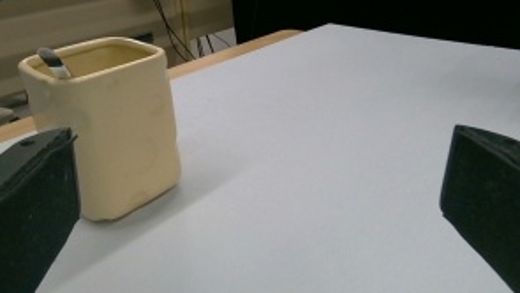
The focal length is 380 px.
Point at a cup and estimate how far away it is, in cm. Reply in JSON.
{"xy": [104, 126], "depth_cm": 23.8}
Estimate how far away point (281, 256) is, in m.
0.233
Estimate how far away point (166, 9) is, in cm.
174.5
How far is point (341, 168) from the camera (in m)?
0.311
